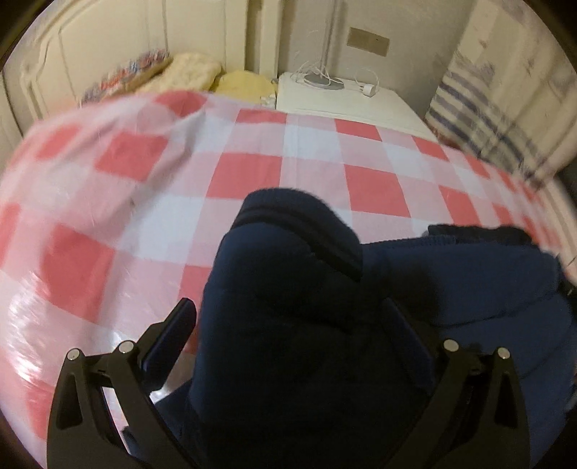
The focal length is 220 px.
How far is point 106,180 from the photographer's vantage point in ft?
0.419

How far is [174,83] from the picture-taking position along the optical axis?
17.57 inches

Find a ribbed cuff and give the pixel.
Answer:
[299,213]

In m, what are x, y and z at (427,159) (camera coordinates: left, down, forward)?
(-0.165, -0.092, 0.214)

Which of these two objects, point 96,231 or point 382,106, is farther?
point 382,106

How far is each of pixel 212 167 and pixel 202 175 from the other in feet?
0.038

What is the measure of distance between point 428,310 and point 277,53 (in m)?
0.875

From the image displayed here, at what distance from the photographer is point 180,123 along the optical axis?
0.182 meters

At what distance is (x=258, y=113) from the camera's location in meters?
0.222

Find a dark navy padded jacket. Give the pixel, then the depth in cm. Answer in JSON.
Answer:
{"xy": [451, 289], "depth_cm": 9.3}

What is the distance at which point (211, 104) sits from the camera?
0.217 m

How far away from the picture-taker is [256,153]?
0.186 meters

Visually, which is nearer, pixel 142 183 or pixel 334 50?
pixel 142 183

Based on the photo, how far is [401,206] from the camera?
0.171m

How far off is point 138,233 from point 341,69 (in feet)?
3.037

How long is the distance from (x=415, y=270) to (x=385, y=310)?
2.9cm

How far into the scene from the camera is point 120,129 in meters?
0.147

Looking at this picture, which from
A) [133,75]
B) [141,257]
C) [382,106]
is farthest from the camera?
[382,106]

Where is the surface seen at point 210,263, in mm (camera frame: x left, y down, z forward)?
(49, 16, 134)
